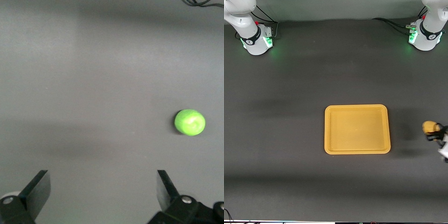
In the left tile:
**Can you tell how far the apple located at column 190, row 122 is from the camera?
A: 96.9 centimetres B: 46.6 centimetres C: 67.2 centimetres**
B

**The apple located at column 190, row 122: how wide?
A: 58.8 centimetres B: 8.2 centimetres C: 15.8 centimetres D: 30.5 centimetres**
B

